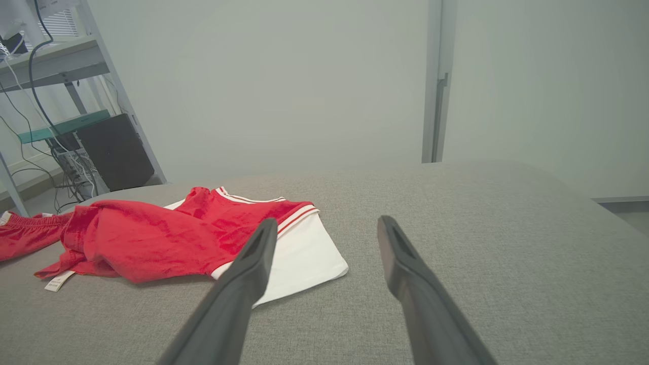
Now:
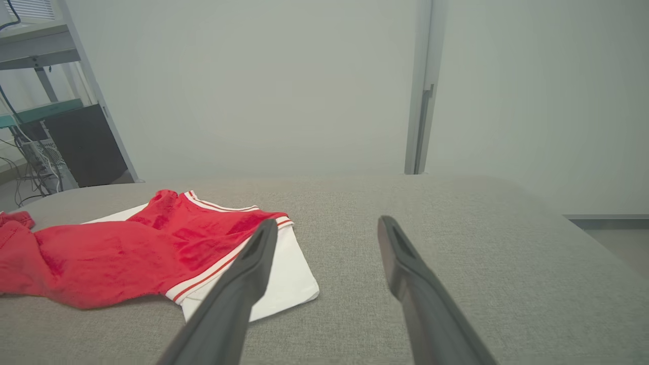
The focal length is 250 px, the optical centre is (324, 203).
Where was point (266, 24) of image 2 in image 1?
[281, 25]
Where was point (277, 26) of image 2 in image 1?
[291, 26]
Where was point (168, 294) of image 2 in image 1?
[213, 274]
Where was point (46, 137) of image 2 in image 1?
[79, 146]
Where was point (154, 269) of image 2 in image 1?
[198, 254]
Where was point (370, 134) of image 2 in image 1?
[386, 126]
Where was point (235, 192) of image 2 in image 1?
[261, 187]
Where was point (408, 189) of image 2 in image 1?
[427, 176]
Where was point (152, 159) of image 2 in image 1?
[179, 162]
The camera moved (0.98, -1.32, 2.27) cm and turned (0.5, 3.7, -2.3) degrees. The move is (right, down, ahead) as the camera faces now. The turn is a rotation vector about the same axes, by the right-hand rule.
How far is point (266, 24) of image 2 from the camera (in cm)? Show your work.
Same point in image 1: (281, 25)
Lens distortion: small
Without the rotation = (281, 25) rotated by (-0.5, -3.7, 2.3) degrees = (272, 24)
Shift in x = 272 - 266 = 6 px, too small to triangulate
Depth ~ 64.0 cm
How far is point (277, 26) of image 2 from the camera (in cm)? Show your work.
Same point in image 1: (291, 26)
Lens distortion: small
Without the rotation = (291, 26) rotated by (-0.5, -3.7, 2.3) degrees = (282, 26)
Shift in x = 282 - 277 = 5 px, too small to triangulate
Depth ~ 64.0 cm
